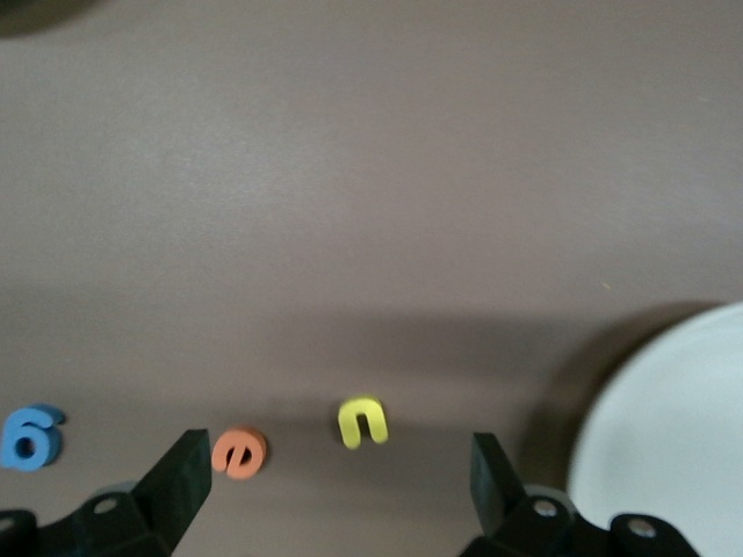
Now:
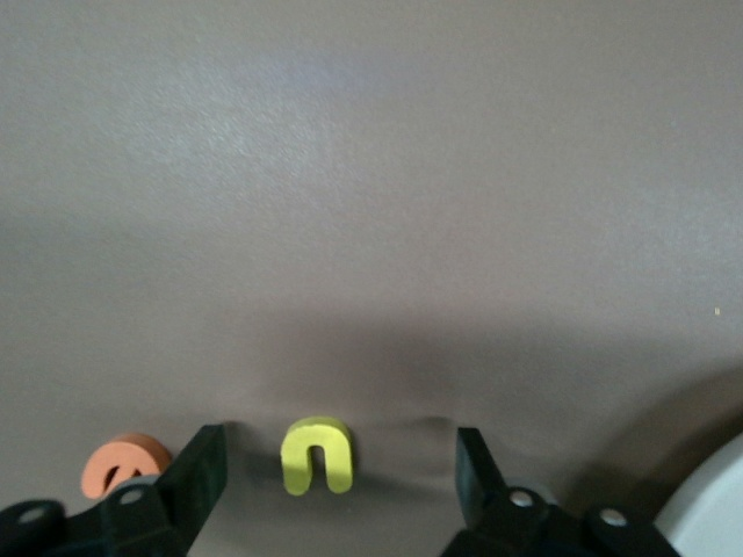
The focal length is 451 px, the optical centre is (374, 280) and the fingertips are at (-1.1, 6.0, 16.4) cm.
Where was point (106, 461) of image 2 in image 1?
[225, 445]
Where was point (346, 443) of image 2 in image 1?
[380, 409]
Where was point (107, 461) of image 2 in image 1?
[226, 445]
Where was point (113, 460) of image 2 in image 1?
[229, 443]
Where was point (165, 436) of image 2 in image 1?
[260, 424]
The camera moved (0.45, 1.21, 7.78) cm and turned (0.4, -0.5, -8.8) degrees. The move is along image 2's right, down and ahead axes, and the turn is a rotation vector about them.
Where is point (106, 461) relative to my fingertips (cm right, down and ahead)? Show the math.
Match in image 1: (225, 445)
Lens distortion: small
With the camera's turn undone = (225, 445) rotated by (-0.4, 0.5, 8.8) degrees = (205, 424)
Parallax in x = 205 - 106 = 99 px
Pixels from centre = 205 - 374 = -169 px
Depth = (focal length * move right - pixels from centre * move ahead) / parallax = (451 * 0.45 - (-169) * 7.78) / 99 = (202.95 - (-1314.82)) / 99 = 1517.77 / 99 = 15.3 cm
Right of the camera = (x - centre x) * depth / focal length = (106 - 374) * 15.3 / 451 = -9.1 cm
Down from the camera = (y - centre y) * depth / focal length = (461 - 280) * 15.3 / 451 = 6.1 cm
From the fingertips = (right, down, depth) - fingertips = (-9.1, 6.1, 15.3) - (-1.1, 6.0, 16.4) = (-8.0, 0.1, -1.1) cm
If I closed now, would that point be between the fingertips? no
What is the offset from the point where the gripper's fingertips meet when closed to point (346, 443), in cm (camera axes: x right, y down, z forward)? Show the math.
Match in image 1: (380, 409)
Lens distortion: small
With the camera's turn undone = (380, 409) rotated by (-0.4, 0.5, 8.8) degrees = (364, 412)
Parallax in y = 412 - 443 = -31 px
Pixels from centre = 412 - 280 = 132 px
Depth = (focal length * move down - pixels from centre * move ahead) / parallax = (451 * 1.21 - 132 * 7.78) / (-31) = (545.71 - 1026.96) / (-31) = -481.25 / (-31) = 15.5 cm
Right of the camera = (x - centre x) * depth / focal length = (346 - 374) * 15.5 / 451 = -1.0 cm
Down from the camera = (y - centre y) * depth / focal length = (443 - 280) * 15.5 / 451 = 5.6 cm
From the fingertips = (right, down, depth) - fingertips = (-1.0, 5.6, 15.5) - (-1.1, 6.0, 16.4) = (0.1, -0.4, -0.9) cm
If I closed now, would that point be between the fingertips? yes
